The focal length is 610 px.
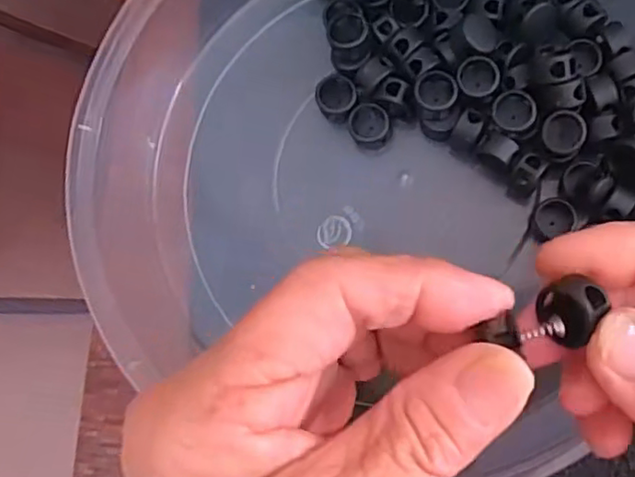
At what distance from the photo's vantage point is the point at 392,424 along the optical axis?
134mm

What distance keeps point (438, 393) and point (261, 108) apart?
191 mm

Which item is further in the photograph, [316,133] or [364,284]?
[316,133]

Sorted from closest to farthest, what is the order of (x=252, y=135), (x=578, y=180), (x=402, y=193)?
(x=578, y=180)
(x=402, y=193)
(x=252, y=135)

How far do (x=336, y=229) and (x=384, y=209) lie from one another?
0.02 meters

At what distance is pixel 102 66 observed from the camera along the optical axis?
0.802 ft

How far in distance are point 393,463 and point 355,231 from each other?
0.440ft

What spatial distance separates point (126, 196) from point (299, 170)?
68 millimetres

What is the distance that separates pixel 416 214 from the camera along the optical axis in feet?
0.82

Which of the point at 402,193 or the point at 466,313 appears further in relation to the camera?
the point at 402,193

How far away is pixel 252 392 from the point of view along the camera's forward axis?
0.410 feet

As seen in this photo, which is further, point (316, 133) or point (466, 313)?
point (316, 133)

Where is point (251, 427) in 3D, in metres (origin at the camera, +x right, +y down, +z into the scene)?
(-0.012, 0.037, 0.124)

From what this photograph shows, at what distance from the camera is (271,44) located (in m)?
0.28

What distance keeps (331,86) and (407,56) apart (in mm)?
35

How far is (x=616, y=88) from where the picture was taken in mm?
223

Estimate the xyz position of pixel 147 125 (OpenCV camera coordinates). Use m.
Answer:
(-0.067, -0.046, 0.265)

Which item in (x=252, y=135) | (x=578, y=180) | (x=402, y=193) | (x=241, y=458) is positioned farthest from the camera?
(x=252, y=135)

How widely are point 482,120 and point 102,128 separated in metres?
0.14

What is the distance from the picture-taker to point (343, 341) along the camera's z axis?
0.14 metres

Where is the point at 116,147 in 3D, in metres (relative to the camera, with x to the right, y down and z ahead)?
(-0.075, -0.035, 0.254)

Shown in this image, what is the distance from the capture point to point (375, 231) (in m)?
0.25

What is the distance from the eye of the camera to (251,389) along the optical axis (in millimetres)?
125
